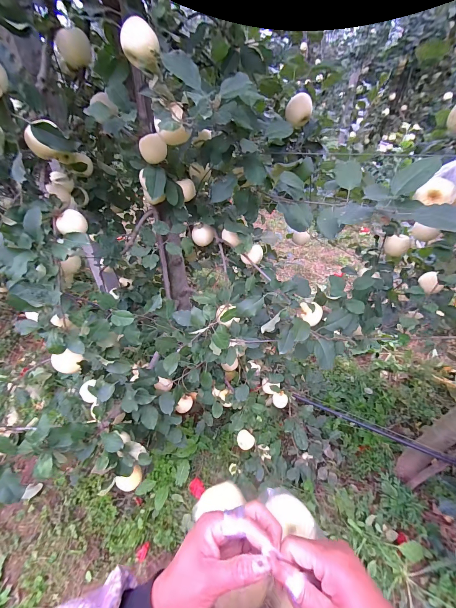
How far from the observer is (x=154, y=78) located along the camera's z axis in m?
0.494

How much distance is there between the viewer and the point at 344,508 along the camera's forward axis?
1139mm

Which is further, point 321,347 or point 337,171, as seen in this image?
point 321,347

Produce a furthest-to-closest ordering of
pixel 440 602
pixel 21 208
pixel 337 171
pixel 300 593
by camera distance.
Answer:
pixel 440 602, pixel 21 208, pixel 337 171, pixel 300 593

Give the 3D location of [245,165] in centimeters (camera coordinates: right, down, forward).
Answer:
(4.6, -35.6, 69.2)

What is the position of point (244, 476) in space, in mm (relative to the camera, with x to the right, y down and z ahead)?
(69, 732, 1144)

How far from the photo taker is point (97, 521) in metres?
1.234

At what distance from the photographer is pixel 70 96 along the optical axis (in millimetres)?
1137

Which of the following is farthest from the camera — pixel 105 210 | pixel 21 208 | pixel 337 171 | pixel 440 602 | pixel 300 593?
pixel 105 210

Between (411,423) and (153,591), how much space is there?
5.166ft

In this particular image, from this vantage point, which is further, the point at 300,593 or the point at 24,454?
the point at 24,454

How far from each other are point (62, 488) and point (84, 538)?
28.1 cm

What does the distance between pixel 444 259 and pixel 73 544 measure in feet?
5.836

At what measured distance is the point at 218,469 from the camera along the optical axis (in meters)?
1.342

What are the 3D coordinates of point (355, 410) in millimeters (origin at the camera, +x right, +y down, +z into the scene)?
(679, 569, 1434)

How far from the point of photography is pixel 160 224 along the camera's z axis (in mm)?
911

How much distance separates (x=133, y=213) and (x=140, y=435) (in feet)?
3.829

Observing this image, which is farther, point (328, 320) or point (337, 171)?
point (328, 320)

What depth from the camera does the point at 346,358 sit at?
1790 millimetres

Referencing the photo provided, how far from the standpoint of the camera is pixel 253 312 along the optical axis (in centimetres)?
80.3

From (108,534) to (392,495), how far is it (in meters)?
1.229

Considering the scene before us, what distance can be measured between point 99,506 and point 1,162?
1454 mm

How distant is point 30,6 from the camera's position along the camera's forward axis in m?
0.663
